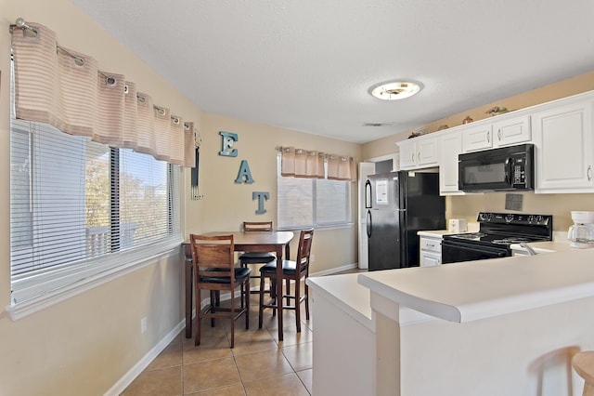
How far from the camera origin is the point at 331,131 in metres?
4.59

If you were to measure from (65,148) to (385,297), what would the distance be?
179cm

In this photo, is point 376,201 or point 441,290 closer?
point 441,290

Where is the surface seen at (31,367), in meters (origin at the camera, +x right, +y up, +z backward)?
(-1.21, -0.77, -1.31)

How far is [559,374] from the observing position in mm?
1004

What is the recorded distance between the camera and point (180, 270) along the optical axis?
9.75 feet

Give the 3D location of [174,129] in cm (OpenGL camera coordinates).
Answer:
(-109, 60, -255)

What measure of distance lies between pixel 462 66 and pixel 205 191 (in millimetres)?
3008

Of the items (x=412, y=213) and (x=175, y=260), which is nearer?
(x=175, y=260)

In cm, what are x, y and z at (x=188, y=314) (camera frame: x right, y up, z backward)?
(-101, -109, -270)

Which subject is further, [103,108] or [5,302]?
[103,108]

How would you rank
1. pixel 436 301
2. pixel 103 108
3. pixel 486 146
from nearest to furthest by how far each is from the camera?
pixel 436 301, pixel 103 108, pixel 486 146

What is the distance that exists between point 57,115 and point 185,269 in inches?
76.5

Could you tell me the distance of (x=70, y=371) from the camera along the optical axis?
60.8 inches

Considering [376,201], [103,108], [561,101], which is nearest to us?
[103,108]

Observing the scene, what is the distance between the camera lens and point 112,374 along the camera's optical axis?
1.88 meters

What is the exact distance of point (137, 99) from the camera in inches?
81.6

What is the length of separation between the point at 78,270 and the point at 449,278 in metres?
1.87

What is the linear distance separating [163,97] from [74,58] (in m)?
1.16

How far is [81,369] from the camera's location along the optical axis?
5.32 feet

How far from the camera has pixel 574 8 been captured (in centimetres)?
168

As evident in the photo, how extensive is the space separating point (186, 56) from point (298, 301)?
2412 mm

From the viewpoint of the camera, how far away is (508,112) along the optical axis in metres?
2.82
